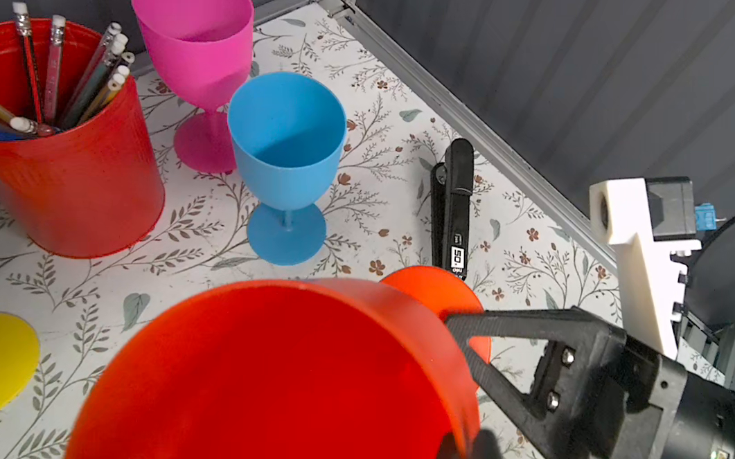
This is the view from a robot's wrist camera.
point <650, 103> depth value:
46.2 cm
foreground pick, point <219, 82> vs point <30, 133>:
point <30, 133>
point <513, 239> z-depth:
53.8 cm
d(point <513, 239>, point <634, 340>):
33.1 cm
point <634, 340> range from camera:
21.2 cm
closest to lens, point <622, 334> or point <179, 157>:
point <622, 334>
